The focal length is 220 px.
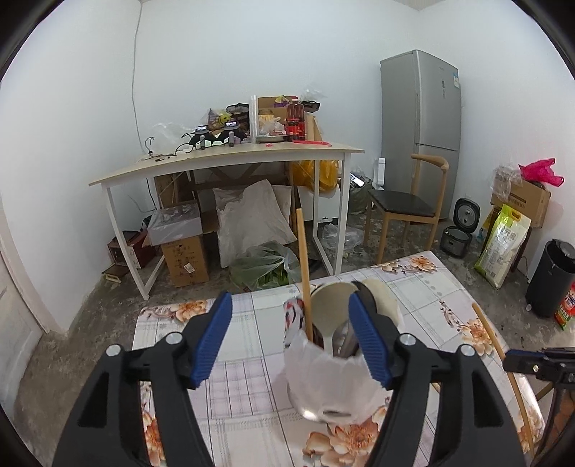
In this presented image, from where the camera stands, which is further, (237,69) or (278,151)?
(237,69)

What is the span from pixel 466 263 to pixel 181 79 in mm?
2902

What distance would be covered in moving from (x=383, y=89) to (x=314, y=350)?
2441 millimetres

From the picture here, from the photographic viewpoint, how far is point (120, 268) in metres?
1.279

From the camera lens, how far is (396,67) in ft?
4.479

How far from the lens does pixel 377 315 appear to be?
9.3 cm

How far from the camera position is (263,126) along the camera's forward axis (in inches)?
54.16

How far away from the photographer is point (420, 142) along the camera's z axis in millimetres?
1455

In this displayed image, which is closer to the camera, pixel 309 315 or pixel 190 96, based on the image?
pixel 309 315

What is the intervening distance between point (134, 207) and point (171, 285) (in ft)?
3.436

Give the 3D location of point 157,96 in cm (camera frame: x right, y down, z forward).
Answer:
(-127.1, -141.7, 151.8)

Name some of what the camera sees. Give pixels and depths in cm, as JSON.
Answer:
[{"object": "utensil holder", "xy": [334, 380], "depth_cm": 15.1}, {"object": "desk", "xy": [244, 391], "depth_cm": 26.5}]

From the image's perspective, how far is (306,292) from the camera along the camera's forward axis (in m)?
0.204

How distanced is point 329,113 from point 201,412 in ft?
7.322

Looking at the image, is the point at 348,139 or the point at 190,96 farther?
the point at 348,139

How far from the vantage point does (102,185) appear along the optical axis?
72.2 centimetres

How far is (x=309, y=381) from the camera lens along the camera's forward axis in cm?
16.2

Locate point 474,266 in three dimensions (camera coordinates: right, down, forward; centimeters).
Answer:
(135.8, 17.3, 118.1)
